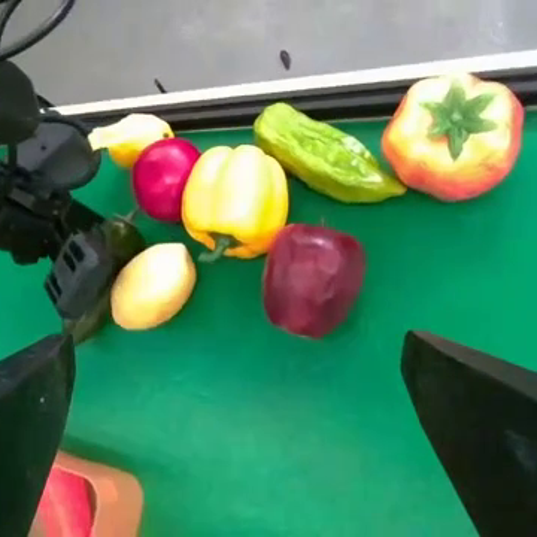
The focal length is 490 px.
Input: If this image were shown on a transparent display and viewed from its front, is the dark red apple to the left or right of the orange-red tomato seen at (455,137)?
Output: left
Input: If the dark red apple is struck on the side facing away from the yellow pepper seen at (234,197), which way does it get knocked from the camera's view, left or right?
Output: left
Input: Suppose the orange-red tomato seen at (455,137) gets towed away from the yellow pepper seen at (234,197). Which side of the orange-red tomato seen at (455,137) is at the front, left or right?
Output: right
Input: In a y-up frame laid over the photo, is the y component of the offset vector from the dark red apple toward the orange-red tomato seen at (455,137) negative or positive?
Output: positive
